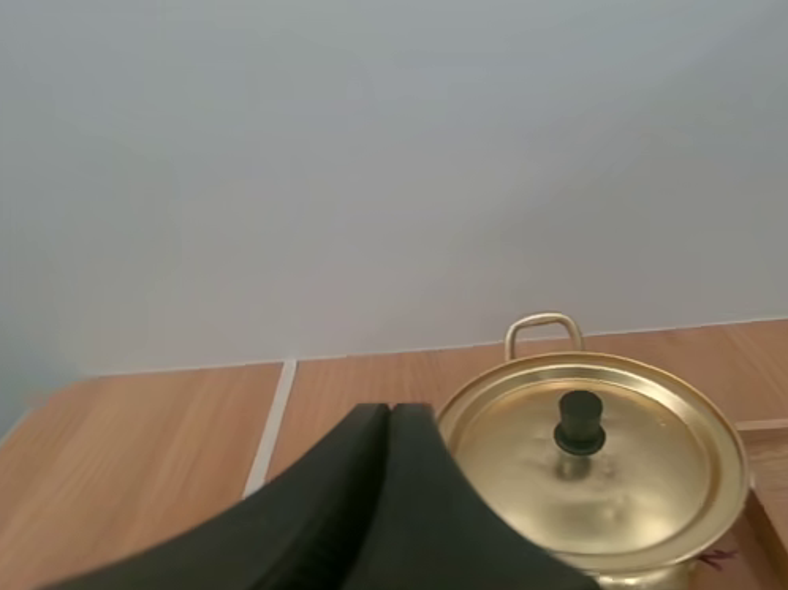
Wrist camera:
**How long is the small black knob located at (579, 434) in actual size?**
It's 3.4 cm long.

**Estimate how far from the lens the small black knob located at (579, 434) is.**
Close to 32.6 cm.

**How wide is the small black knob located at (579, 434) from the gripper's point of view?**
Around 2.1 cm, I'd say.

